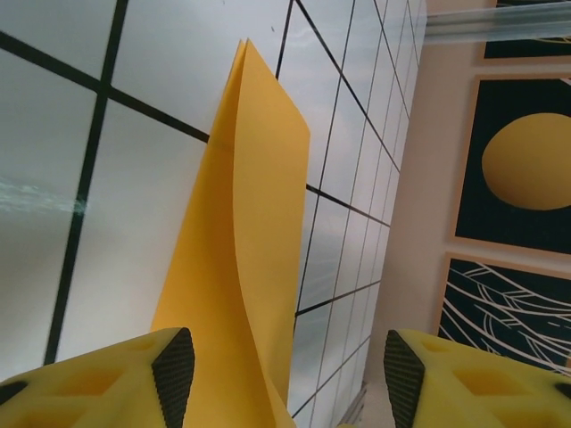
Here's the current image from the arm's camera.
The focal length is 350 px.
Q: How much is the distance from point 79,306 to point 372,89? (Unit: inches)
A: Close to 14.1 inches.
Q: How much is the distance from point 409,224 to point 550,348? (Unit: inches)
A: Close to 11.9 inches.
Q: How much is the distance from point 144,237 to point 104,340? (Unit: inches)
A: Close to 1.5 inches.
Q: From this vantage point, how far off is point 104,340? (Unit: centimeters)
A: Somewhere near 12.2 centimeters.
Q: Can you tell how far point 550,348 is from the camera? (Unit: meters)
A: Its depth is about 0.580 meters.
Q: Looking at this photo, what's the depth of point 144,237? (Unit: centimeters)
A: I'd say 13.1 centimeters.
